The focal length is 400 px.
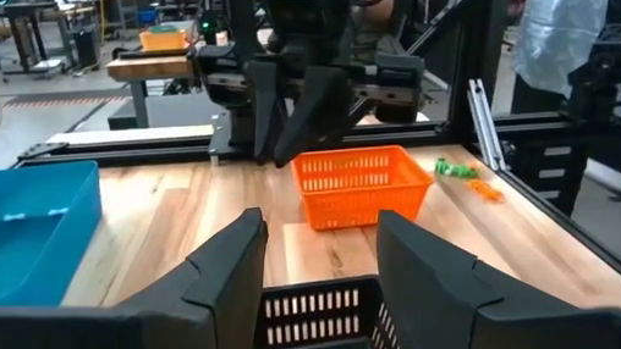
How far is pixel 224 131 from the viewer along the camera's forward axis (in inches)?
27.98

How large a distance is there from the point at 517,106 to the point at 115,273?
284.8 cm

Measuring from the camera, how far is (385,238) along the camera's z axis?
0.10 m

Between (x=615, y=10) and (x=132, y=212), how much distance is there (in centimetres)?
78.5

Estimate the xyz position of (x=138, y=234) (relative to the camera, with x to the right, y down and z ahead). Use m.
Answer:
(-0.205, 0.072, 0.463)

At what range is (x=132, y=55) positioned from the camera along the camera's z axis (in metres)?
1.60

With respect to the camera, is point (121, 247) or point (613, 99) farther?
point (613, 99)

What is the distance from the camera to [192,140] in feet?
2.27

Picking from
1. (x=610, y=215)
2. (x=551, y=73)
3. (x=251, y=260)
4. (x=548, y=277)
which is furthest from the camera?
(x=551, y=73)

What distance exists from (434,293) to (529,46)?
284.6cm

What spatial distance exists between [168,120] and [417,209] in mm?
1320

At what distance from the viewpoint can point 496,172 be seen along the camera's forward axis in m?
0.59

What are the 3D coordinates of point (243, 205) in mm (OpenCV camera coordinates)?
(-88, 41, 521)

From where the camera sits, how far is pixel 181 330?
4.3 cm

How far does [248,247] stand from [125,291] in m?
0.36

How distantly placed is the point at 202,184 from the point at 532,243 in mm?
423

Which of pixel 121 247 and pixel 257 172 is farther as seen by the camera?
pixel 257 172

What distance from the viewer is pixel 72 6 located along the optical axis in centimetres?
457.4

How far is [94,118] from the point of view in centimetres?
342.9

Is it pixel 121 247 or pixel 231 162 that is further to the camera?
pixel 231 162

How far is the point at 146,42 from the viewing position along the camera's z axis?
1.72 metres

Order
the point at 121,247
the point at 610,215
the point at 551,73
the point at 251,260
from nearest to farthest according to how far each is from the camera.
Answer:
the point at 251,260, the point at 121,247, the point at 610,215, the point at 551,73

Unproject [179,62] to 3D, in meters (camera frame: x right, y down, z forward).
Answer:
(-0.526, -0.447, 1.539)
